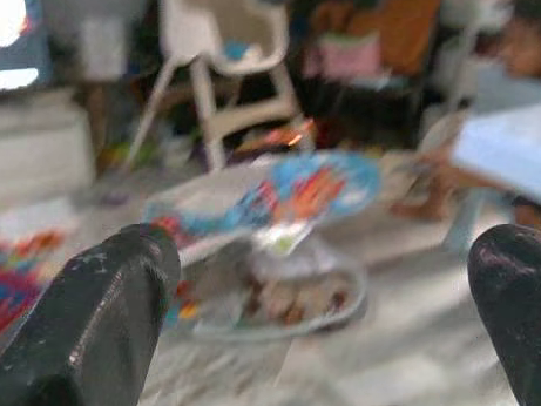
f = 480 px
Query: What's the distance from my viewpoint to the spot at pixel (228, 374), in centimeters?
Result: approx. 109 centimeters
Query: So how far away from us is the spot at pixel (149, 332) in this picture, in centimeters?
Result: approx. 9 centimeters
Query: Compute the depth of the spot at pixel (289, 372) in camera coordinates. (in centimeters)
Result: approx. 111 centimeters
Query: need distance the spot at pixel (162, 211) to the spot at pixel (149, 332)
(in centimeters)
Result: approx. 129 centimeters
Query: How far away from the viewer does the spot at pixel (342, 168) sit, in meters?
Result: approx. 1.31 meters
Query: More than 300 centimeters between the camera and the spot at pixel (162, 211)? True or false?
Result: false
